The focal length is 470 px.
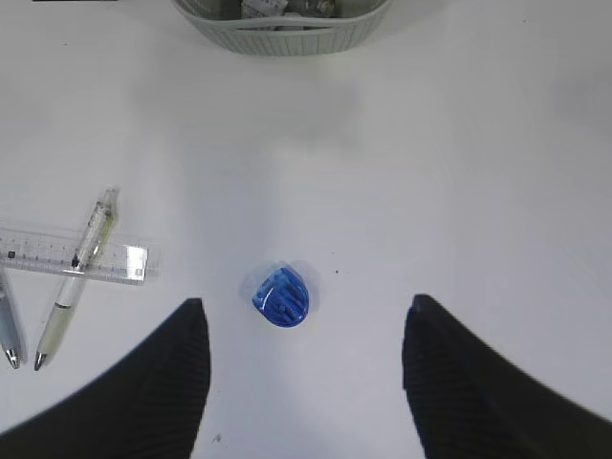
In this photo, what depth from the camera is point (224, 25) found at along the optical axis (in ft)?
0.929

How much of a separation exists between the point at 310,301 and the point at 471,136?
180mm

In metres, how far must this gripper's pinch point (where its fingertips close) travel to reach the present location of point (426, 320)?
0.033

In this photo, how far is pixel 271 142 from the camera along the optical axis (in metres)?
0.371

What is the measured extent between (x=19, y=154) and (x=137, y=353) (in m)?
0.357

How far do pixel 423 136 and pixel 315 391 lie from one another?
0.708 ft

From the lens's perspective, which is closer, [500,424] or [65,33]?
[500,424]

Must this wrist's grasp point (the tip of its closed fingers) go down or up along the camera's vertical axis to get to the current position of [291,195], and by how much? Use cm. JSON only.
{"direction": "up", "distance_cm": 3.8}

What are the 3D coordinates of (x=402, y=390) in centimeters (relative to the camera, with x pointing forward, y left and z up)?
(36.3, -7.3, -13.8)

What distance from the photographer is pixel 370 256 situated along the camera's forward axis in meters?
0.366

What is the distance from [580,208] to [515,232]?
52 mm

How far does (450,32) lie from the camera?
0.369 m

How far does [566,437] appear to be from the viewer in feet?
0.205

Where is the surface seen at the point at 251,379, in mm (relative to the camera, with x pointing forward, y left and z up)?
(367, 44, -131)

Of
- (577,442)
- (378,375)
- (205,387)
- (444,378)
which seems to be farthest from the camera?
(378,375)

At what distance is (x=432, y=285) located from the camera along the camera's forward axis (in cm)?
36.4

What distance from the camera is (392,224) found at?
1.202 feet

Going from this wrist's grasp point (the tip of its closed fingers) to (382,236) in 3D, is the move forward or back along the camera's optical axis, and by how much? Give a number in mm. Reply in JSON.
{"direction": "forward", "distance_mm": 245}

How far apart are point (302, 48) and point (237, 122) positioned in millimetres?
82

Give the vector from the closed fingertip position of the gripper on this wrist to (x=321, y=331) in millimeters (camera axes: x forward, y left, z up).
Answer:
(246, -12, -68)

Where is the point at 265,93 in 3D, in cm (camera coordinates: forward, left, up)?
(37.3, 3.4, 9.4)

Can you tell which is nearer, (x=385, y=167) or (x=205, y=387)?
(x=205, y=387)

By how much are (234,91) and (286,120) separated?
0.047 meters

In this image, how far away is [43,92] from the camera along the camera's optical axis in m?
0.378

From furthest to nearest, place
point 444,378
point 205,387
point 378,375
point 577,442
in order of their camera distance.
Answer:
1. point 378,375
2. point 205,387
3. point 444,378
4. point 577,442

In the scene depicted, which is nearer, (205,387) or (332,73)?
(205,387)

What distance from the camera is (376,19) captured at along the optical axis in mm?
291
